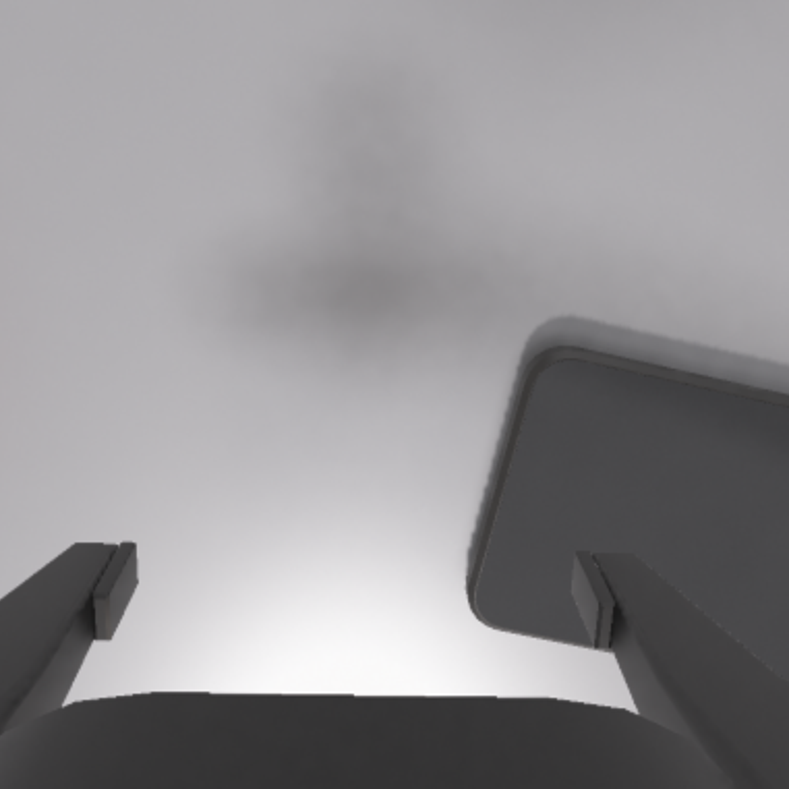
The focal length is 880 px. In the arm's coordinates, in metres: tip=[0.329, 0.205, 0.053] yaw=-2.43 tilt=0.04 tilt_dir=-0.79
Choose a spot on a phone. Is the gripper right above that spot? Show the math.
Phone: at (779, 533)
Going straight down, the gripper lands at: (362, 392)
Offset right in the picture ≈ 0.105 m
Offset up in the picture ≈ -0.031 m
Picture right, in the arm's axes = (cos(yaw), sin(yaw)) = (cos(-2.43), sin(-2.43)) = (-0.757, -0.653)
Picture up, in the arm's axes = (-sin(yaw), cos(yaw)) = (0.653, -0.757)
Move = offset right × picture right + offset up × picture up = 0.105 × (-0.757, -0.653) + (-0.031) × (0.653, -0.757) = (-0.100, -0.045) m
New position = tip + move = (0.329, 0.205) + (-0.100, -0.045) = (0.229, 0.160) m
Distance to move = √((-0.100)² + (-0.045)²) = 0.110 m
Lined up (within 0.02 m)? 0.110 ≥ 0.02, so no
